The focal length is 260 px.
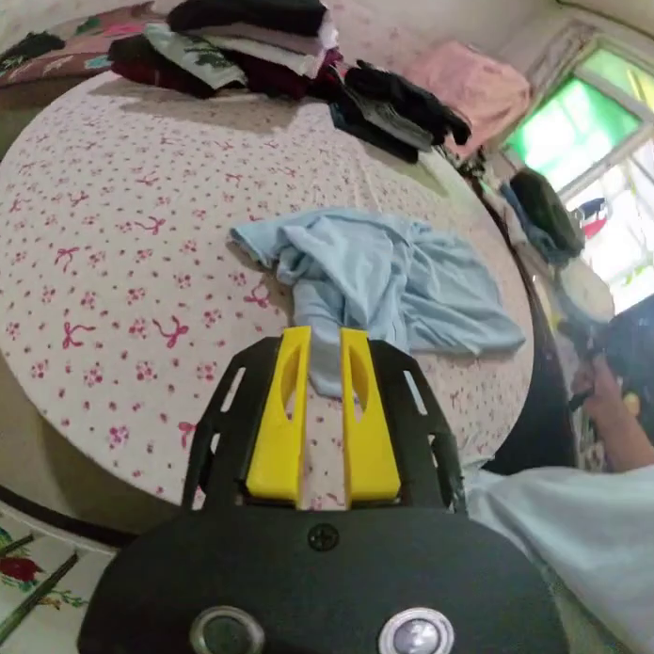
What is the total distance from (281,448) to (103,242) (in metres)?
0.298

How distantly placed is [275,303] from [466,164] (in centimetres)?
153.0

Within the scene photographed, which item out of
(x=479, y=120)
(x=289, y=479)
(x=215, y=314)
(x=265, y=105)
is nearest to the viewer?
(x=289, y=479)

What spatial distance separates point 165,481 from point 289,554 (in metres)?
0.190

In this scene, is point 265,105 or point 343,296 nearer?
point 343,296

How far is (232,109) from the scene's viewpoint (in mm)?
428

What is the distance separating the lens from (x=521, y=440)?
1.323 feet

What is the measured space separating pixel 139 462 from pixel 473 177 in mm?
1765

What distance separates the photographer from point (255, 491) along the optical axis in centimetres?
5.9

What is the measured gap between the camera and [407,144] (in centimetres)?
63.6

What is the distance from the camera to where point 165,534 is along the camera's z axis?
0.136 feet

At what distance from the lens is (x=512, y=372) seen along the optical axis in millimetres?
460

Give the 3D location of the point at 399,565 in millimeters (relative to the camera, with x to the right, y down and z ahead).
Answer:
(15, 48, 39)

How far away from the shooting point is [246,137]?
396 millimetres

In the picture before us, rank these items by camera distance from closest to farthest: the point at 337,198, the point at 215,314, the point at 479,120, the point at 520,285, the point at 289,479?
the point at 289,479, the point at 215,314, the point at 337,198, the point at 520,285, the point at 479,120

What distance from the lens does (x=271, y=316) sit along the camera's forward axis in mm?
272

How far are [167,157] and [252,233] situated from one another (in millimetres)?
204

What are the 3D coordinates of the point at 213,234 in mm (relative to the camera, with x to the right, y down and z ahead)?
(-132, -108, 281)

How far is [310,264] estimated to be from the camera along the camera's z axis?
27.5 centimetres

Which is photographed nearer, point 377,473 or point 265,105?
point 377,473

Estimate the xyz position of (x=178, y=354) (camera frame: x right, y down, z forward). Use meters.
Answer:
(-0.133, 0.024, 0.214)

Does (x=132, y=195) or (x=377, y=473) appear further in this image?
(x=132, y=195)

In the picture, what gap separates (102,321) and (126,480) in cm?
14.1
